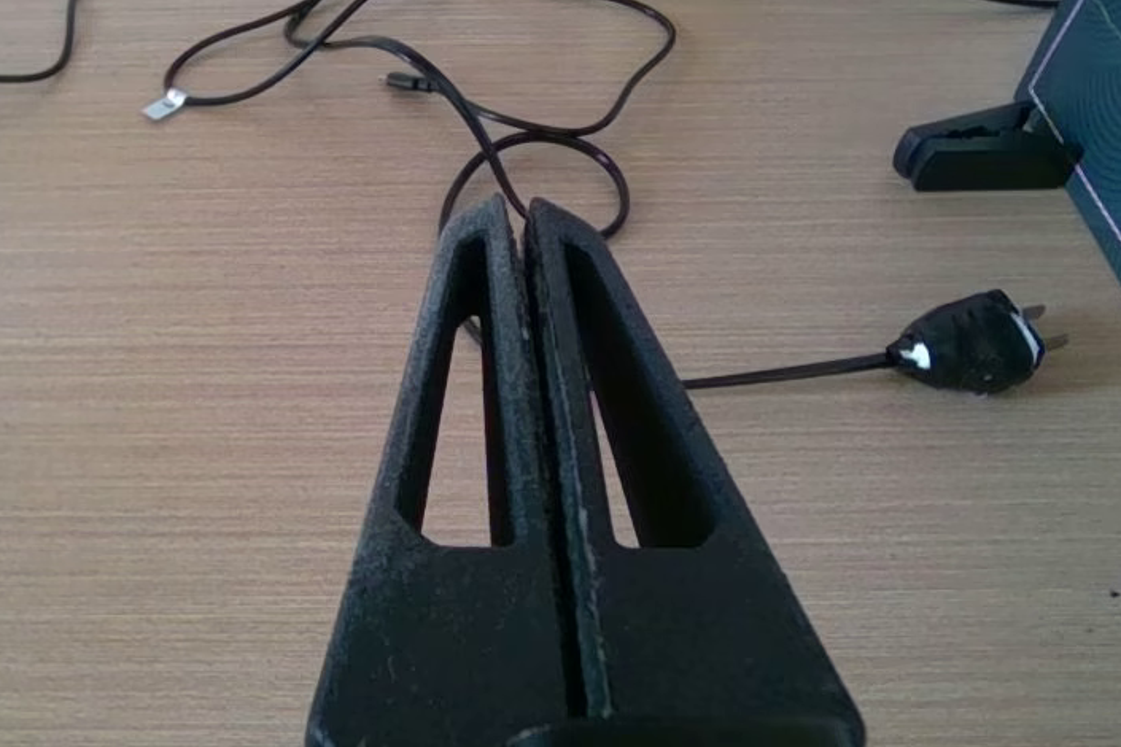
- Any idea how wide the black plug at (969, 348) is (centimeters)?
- roughly 3.1 cm
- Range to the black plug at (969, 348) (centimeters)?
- roughly 32.2 cm
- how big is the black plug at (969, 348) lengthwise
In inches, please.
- roughly 1.8 in
